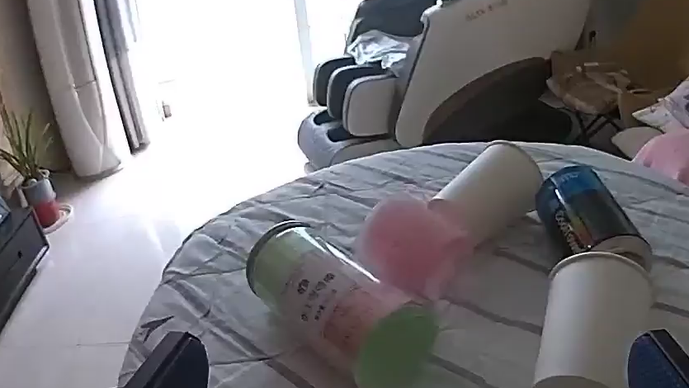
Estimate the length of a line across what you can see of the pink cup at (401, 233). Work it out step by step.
Real size ≈ 7.9 cm
Edge pixels: (371, 212), (456, 274)
Apparent size = √((456 - 371)² + (274 - 212)²) = 105 px
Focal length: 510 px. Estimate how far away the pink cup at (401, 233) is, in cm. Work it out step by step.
Depth = focal length × real size / apparent size = 510 × 7.9 / 105 = 38.4 cm
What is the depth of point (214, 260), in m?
0.43
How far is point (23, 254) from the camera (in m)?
1.51
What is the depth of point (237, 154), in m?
2.37
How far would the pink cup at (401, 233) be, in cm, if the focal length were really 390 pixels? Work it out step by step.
Depth = focal length × real size / apparent size = 390 × 7.9 / 105 = 29.3 cm
